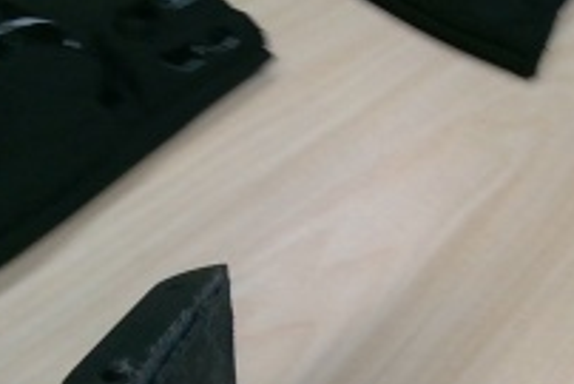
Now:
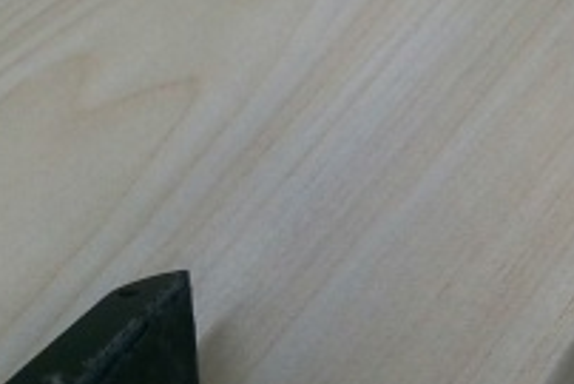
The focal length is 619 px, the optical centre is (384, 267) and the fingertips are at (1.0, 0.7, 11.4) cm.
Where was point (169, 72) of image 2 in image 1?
[298, 317]
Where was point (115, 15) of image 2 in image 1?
[266, 273]
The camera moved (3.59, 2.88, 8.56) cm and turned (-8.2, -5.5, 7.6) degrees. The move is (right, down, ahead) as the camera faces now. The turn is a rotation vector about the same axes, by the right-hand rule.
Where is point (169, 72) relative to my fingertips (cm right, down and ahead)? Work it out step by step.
In image 1: (298, 317)
Lens distortion: small
Without the rotation = (298, 317) rotated by (8.2, 5.5, -7.6) degrees = (359, 235)
Shift in x = 359 − 169 = 190 px
Pixels from centre = 359 − 384 = -25 px
Depth = (focal length × move right − pixels from centre × move ahead) / shift = (619 × 3.59 − (-25) × 8.56) / 190 = (2222.21 − (-214)) / 190 = 2436.21 / 190 = 12.8 cm
Right of the camera = (x − centre x) × depth / focal length = (169 − 384) × 12.8 / 619 = -4.4 cm
Down from the camera = (y − centre y) × depth / focal length = (72 − 267) × 12.8 / 619 = -4.0 cm
From the fingertips = (right, down, depth) − fingertips = (-4.4, -4.0, 12.8) − (1.0, 0.7, 11.4) = (-5.4, -4.7, 1.4) cm
Between the fingers? no
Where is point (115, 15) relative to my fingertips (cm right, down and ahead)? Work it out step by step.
In image 1: (266, 273)
Lens distortion: small
Without the rotation = (266, 273) rotated by (8.2, 5.5, -7.6) degrees = (322, 196)
Shift in x = 322 − 115 = 207 px
Pixels from centre = 322 − 384 = -62 px
Depth = (focal length × move right − pixels from centre × move ahead) / shift = (619 × 3.59 − (-62) × 8.56) / 207 = (2222.21 − (-530.72)) / 207 = 2752.93 / 207 = 13.3 cm
Right of the camera = (x − centre x) × depth / focal length = (115 − 384) × 13.3 / 619 = -5.8 cm
Down from the camera = (y − centre y) × depth / focal length = (15 − 267) × 13.3 / 619 = -5.4 cm
From the fingertips = (right, down, depth) − fingertips = (-5.8, -5.4, 13.3) − (1.0, 0.7, 11.4) = (-6.8, -6.1, 1.9) cm
Between the fingers? no
